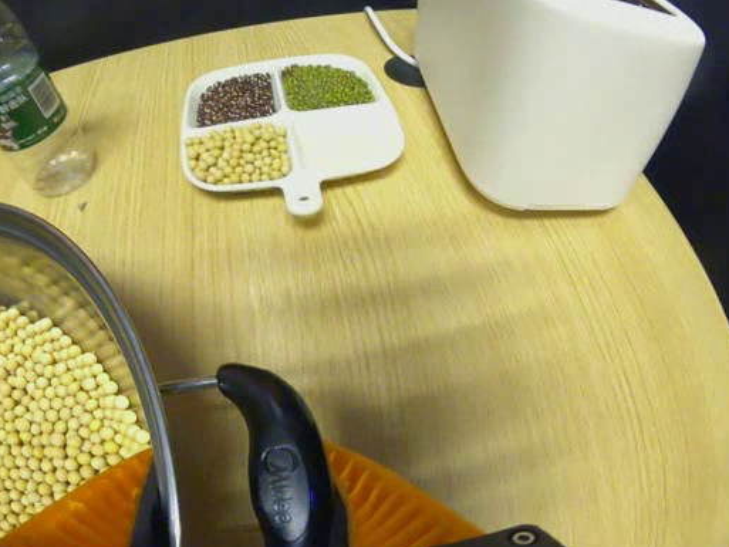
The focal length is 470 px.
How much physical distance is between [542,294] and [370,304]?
0.300 feet

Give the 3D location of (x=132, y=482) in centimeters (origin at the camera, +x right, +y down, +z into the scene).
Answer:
(-6.2, 7.1, 10.7)

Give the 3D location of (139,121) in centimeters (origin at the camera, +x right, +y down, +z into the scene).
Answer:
(-16.4, -13.2, 29.5)

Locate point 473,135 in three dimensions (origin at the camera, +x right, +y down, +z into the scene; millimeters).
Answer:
(64, -82, 236)

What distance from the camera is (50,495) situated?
13.7 centimetres

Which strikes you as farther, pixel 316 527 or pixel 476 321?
pixel 476 321

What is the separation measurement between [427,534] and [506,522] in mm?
102

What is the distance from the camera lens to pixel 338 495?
0.365 feet

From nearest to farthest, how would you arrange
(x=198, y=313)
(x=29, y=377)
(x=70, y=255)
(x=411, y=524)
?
(x=411, y=524), (x=70, y=255), (x=29, y=377), (x=198, y=313)

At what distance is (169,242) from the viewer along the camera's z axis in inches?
9.34

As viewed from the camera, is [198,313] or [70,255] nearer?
[70,255]

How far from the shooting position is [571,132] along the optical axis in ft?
0.632

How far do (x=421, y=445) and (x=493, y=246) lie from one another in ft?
0.401

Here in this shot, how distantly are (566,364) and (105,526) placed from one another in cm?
20.2

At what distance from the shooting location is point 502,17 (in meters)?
0.170

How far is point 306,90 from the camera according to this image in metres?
0.281

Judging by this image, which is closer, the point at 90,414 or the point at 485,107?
the point at 90,414

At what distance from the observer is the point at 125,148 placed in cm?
27.8

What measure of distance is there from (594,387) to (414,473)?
9.9cm

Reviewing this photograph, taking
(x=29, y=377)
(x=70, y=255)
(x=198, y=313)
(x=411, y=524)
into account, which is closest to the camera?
(x=411, y=524)

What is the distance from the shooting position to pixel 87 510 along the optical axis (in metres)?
0.086

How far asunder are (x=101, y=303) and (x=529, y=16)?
0.203m

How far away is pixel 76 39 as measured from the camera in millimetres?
385
